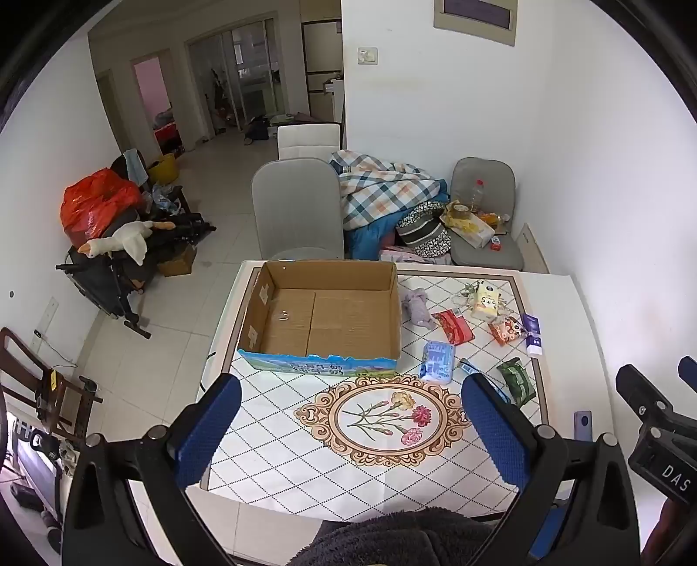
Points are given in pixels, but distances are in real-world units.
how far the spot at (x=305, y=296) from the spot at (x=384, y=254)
0.67 metres
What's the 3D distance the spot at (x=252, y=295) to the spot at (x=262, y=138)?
3.66 metres
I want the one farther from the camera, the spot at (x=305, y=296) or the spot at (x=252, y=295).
the spot at (x=305, y=296)
